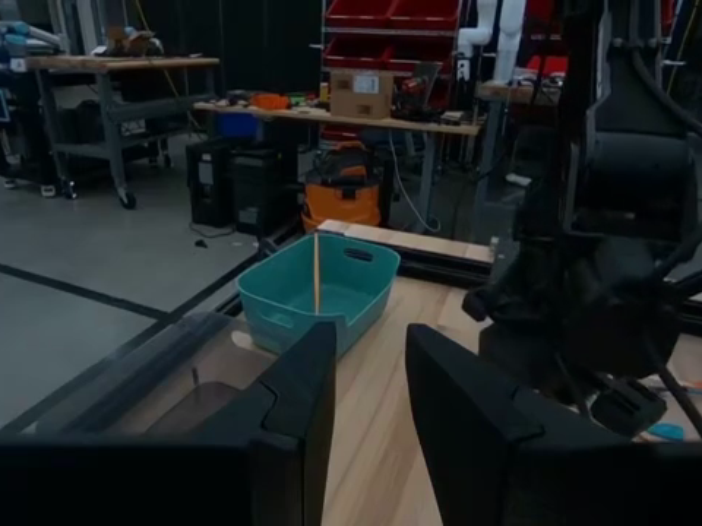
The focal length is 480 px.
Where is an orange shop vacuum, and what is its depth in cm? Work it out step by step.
Location: (342, 181)
Edge pixels: (306, 187), (379, 187)
Apparent size = 379 - 306 = 73 px
Actual size ~ 42.9 cm
Depth = focal length * actual size / apparent size = 480 * 42.9 / 73 = 282.1 cm
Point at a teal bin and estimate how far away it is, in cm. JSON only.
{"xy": [359, 263], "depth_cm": 66.7}
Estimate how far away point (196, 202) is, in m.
3.205
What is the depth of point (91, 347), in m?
1.961
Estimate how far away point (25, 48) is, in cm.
334.1
